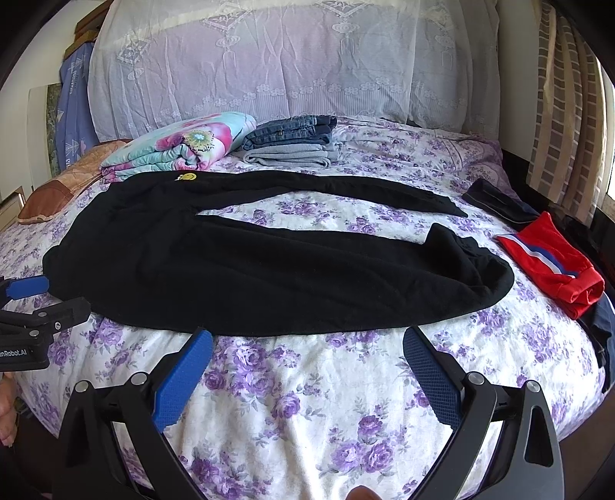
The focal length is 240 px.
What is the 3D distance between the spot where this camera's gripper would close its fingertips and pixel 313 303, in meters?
0.079

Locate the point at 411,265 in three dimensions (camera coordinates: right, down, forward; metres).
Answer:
(0.122, 0.004, 0.264)

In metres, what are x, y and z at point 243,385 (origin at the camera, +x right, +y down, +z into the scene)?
(-0.046, 0.088, 0.149)

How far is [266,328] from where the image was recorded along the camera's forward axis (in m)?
0.187

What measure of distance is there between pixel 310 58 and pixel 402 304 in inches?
34.97

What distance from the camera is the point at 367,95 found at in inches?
26.41

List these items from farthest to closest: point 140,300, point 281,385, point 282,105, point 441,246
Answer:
point 282,105 → point 441,246 → point 140,300 → point 281,385

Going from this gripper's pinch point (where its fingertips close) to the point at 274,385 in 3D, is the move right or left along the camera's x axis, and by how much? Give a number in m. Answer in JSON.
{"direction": "left", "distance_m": 0.025}

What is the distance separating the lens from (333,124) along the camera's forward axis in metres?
0.595

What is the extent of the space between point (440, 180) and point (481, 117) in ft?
1.541

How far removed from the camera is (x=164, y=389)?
61 mm

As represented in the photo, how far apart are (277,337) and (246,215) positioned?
0.239 meters

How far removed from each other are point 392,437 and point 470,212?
50.4 cm

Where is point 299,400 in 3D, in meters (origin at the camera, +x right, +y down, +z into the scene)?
(-0.006, 0.094, 0.143)

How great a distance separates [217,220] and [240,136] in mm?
498

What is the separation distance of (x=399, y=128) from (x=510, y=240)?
57.6 cm

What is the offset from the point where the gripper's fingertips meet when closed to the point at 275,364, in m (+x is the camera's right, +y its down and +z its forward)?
(-0.026, 0.040, 0.036)

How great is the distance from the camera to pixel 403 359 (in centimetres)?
16.8

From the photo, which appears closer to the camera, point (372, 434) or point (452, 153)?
point (372, 434)

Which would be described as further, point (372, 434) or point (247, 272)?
point (247, 272)

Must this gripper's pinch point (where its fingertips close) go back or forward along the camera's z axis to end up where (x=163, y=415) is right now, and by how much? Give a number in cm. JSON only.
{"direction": "back", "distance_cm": 7.4}

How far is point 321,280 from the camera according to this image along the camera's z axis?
0.231 m

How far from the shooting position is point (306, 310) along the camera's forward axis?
20.2cm

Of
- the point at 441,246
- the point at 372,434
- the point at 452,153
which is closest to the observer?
the point at 372,434

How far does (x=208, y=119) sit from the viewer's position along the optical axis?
0.642 meters

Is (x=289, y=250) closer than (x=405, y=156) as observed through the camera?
Yes

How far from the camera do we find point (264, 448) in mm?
113
